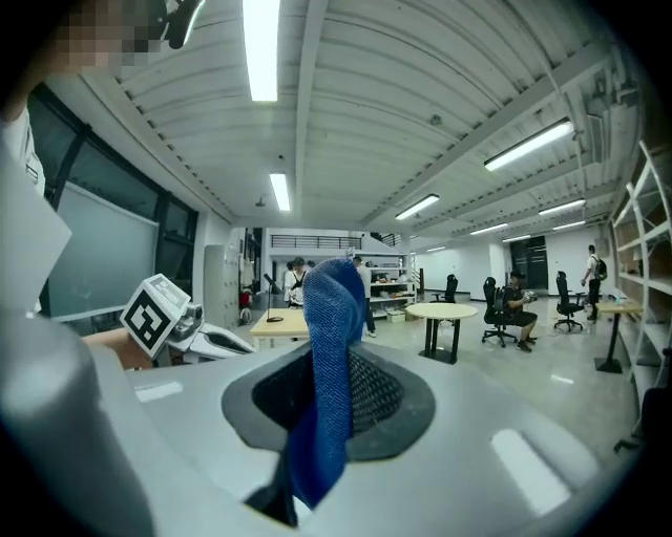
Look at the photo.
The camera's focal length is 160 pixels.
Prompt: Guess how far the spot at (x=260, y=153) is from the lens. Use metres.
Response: 1.71 metres

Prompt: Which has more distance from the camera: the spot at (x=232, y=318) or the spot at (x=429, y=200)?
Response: the spot at (x=232, y=318)

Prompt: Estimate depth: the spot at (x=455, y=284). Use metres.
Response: 3.15 metres

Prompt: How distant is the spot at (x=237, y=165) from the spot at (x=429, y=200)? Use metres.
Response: 3.07 metres

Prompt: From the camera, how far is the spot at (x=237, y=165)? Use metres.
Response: 1.85 metres

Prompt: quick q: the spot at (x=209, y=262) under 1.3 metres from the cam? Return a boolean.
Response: false

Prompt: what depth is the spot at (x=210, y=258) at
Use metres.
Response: 2.57 metres

